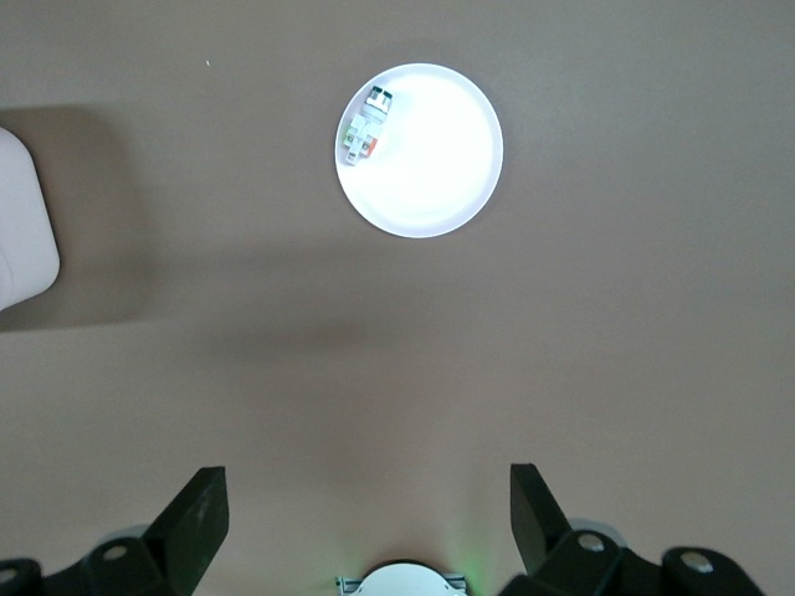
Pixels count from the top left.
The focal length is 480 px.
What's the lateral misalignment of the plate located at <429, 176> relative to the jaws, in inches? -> 1.9 inches right
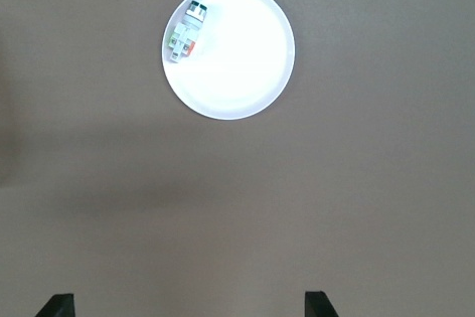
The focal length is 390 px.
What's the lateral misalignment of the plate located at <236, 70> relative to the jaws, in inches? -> 1.8 inches right
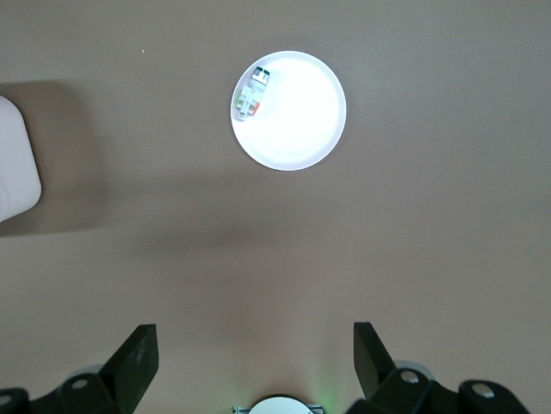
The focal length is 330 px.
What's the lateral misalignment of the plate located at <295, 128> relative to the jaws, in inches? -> 1.8 inches right
